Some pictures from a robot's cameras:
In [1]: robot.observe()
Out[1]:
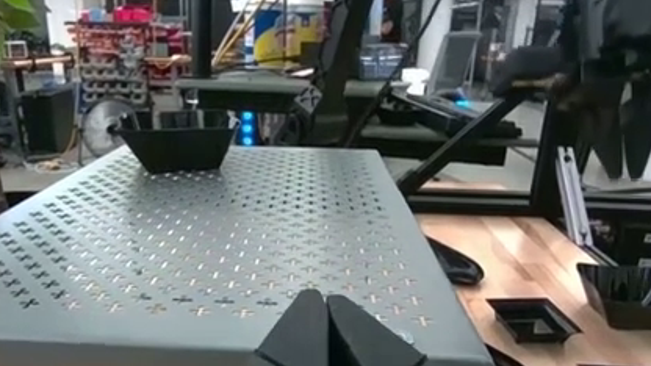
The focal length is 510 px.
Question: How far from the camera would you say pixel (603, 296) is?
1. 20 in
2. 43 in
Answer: 1

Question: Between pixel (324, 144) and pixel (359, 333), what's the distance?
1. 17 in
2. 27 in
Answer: 2

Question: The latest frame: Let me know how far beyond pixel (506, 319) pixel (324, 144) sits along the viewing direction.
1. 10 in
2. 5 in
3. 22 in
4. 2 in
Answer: 1

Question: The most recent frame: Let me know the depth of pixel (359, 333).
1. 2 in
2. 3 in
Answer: 2

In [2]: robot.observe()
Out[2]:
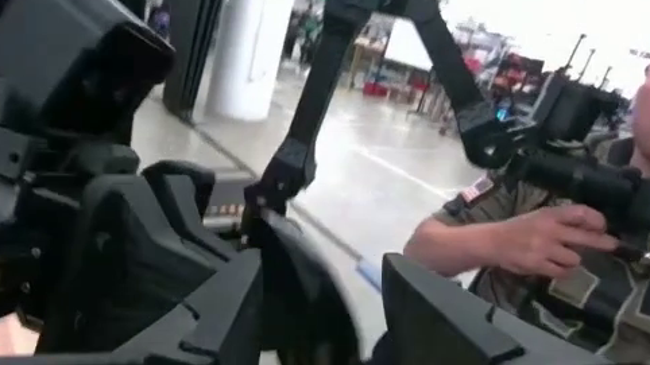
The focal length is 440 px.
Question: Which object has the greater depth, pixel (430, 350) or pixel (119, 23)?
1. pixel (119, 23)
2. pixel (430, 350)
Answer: 1

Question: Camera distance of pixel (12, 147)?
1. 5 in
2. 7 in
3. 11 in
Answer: 1

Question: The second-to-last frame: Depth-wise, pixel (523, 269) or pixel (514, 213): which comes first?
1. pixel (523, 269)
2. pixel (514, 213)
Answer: 1

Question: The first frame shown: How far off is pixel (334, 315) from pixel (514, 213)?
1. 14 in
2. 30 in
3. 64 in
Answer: 2

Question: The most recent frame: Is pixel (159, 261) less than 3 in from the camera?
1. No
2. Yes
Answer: 1

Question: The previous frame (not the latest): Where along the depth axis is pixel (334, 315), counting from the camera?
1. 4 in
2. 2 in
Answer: 1

